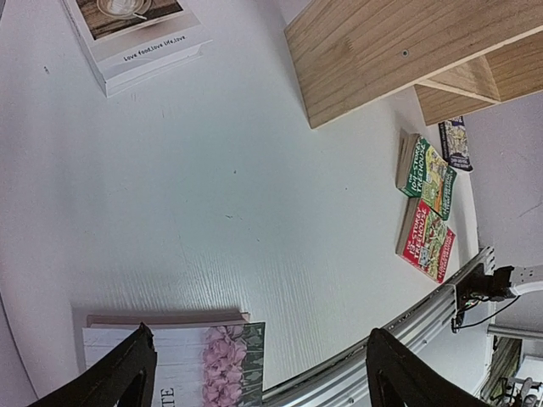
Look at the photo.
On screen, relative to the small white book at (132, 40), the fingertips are lower.
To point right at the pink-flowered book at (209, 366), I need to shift 6.4 cm left and 22.4 cm down.
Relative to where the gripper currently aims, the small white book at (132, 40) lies 16.6 cm left and 14.0 cm up.
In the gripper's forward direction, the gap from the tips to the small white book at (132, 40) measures 29.7 cm.
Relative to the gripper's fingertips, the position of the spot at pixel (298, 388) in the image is lower.
